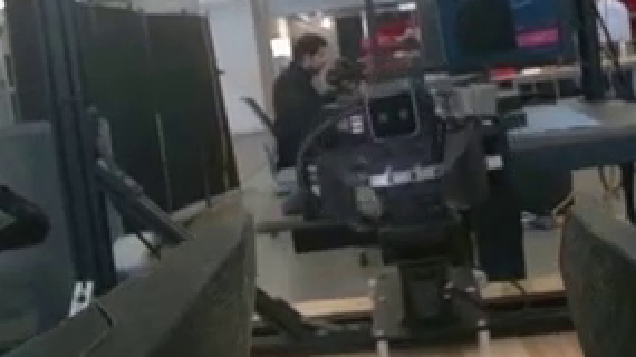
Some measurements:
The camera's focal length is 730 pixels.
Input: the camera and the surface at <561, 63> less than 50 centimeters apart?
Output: no
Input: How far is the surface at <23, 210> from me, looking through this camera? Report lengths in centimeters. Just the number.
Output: 92
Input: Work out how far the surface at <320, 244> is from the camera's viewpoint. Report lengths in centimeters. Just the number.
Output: 121
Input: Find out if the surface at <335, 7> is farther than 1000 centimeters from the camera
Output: no
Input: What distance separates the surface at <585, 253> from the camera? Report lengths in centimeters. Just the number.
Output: 10
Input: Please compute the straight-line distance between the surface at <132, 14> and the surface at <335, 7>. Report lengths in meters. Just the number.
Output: 1.44
